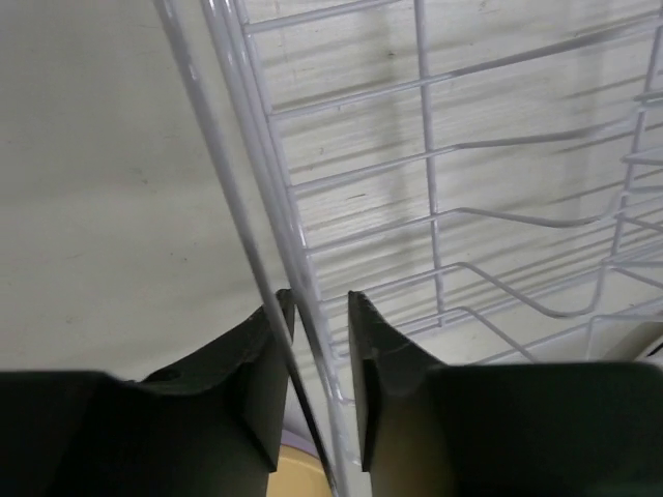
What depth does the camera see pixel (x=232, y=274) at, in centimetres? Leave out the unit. 20.4
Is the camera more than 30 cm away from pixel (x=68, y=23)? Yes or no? No
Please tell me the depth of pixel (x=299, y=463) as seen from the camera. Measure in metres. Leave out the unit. 0.245
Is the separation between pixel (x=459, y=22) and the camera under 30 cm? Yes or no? Yes
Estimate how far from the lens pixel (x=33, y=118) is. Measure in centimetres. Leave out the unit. 14.9
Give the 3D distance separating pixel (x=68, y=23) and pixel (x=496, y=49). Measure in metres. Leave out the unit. 0.171
